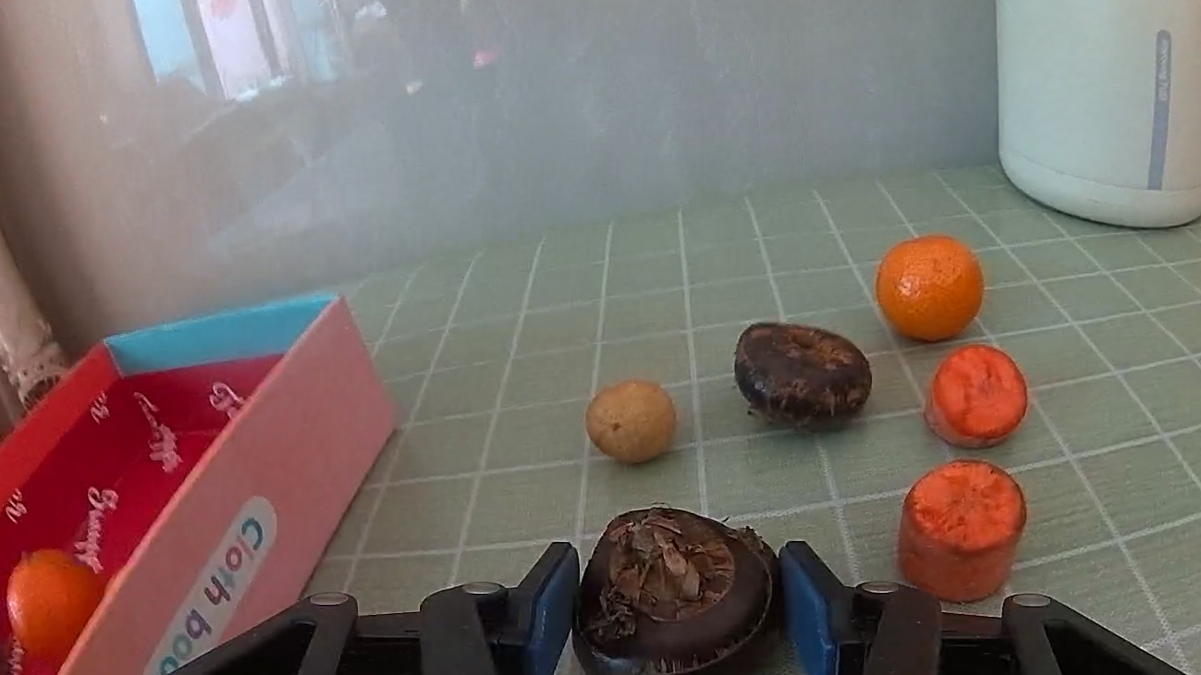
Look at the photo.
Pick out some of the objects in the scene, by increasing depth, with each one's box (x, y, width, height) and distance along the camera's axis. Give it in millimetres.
orange cylindrical block: [898, 460, 129, 143]; 150 mm
orange cylindrical block: [925, 345, 103, 103]; 192 mm
round tan nut: [585, 380, 92, 84]; 208 mm
small orange tangerine: [876, 235, 109, 106]; 228 mm

